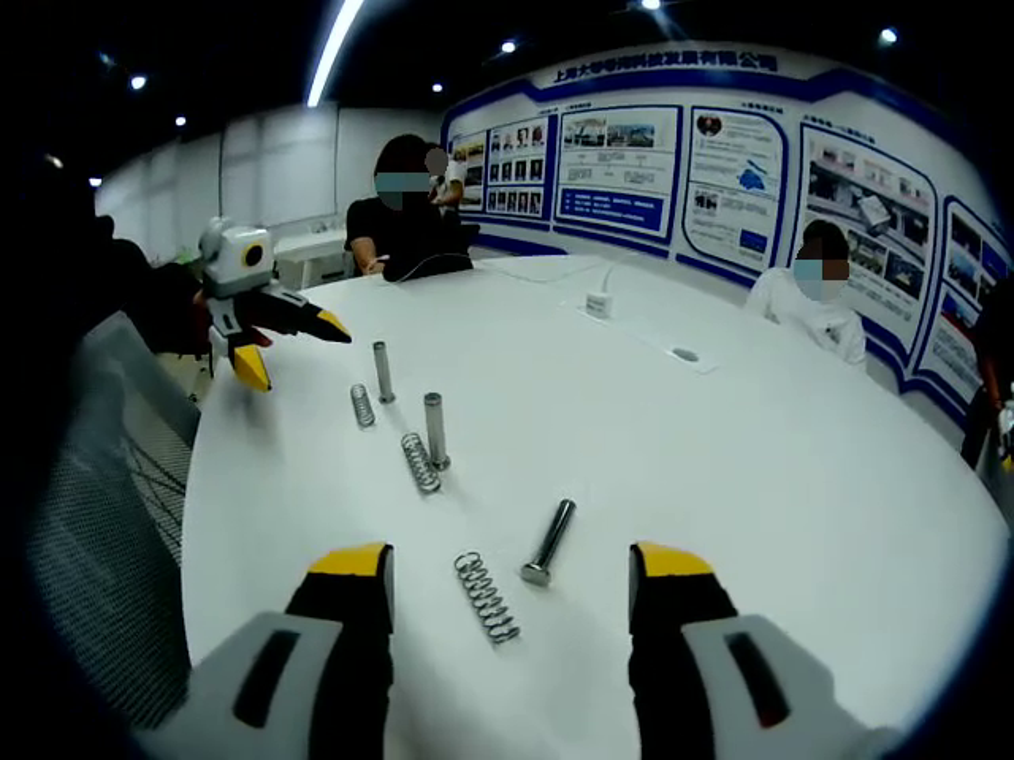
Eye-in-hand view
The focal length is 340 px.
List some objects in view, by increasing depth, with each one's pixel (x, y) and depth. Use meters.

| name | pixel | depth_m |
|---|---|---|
| metal spring | [496, 621] | 0.140 |
| metal pin | [537, 572] | 0.154 |
| metal spring | [426, 478] | 0.217 |
| metal pin | [439, 458] | 0.228 |
| metal pin | [384, 377] | 0.285 |
| metal spring | [360, 399] | 0.288 |
| white power adapter | [598, 304] | 0.514 |

